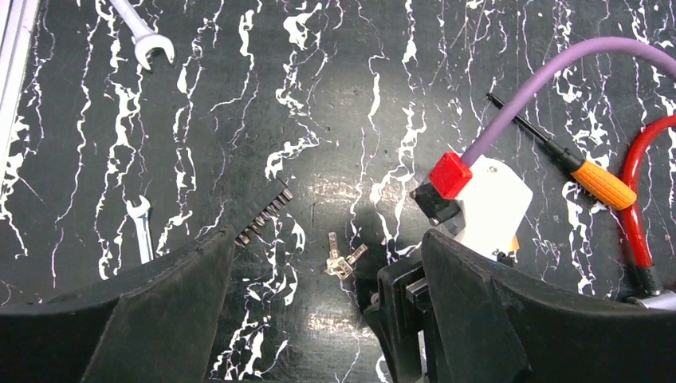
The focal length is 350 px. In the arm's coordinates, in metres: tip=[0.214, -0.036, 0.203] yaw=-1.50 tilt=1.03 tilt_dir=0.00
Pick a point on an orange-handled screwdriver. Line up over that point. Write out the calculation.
Orange-handled screwdriver: at (594, 179)
Going straight down, the gripper lands at: (307, 241)
Gap right in the picture ≈ 0.296 m
Gap up in the picture ≈ 0.064 m
Picture right, in the arm's axes = (cos(yaw), sin(yaw)) = (cos(-1.50), sin(-1.50)) = (0.071, -0.997)
Picture up, in the arm's axes = (-sin(yaw), cos(yaw)) = (0.997, 0.071)
Move = gap right * picture right + gap up * picture up = 0.296 * (0.071, -0.997) + 0.064 * (0.997, 0.071) = (0.085, -0.291) m
Target = tip + move = (0.214, -0.036) + (0.085, -0.291) = (0.299, -0.327) m
Length of the move = sqrt(0.085^2 + (-0.291)^2) = 0.303 m
Lined up before moving (within 0.02 m)? 0.303 >= 0.02, so no
